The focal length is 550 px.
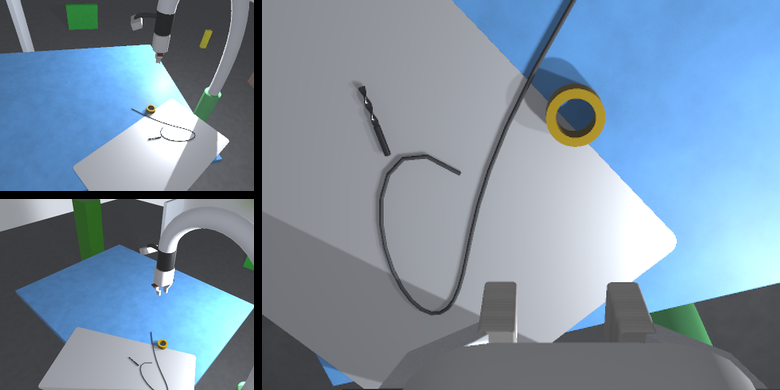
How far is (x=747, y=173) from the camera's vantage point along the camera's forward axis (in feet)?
1.548

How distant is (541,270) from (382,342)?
177 millimetres

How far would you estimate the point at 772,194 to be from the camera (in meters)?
0.479

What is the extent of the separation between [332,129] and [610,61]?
236 millimetres

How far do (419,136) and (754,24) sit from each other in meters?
0.283

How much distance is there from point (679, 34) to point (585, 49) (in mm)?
74

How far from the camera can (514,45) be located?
0.436 meters

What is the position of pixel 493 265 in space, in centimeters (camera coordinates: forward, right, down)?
(51.5, -2.5, 6.6)

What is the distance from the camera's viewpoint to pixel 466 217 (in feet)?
1.627

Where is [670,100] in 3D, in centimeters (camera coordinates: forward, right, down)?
(44.9, 12.3, -7.8)

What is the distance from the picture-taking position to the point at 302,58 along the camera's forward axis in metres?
0.445

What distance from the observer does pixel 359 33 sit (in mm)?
436

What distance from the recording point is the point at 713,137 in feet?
1.510

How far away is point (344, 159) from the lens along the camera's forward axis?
0.478 meters

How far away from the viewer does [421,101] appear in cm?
45.5

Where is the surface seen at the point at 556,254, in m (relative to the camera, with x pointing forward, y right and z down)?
(0.508, 0.033, 0.054)
